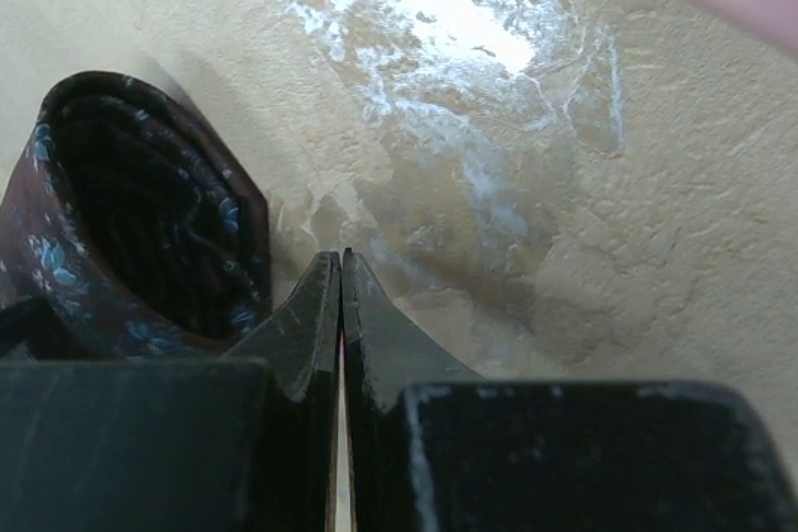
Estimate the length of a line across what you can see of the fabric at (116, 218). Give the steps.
True span: about 8.5 cm
Edges: (12, 173), (270, 285)
Span in pixels = sqrt((270 - 12)^2 + (285 - 173)^2) = 281 px
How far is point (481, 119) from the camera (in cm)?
13.5
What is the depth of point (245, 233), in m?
0.189
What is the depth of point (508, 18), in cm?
12.4
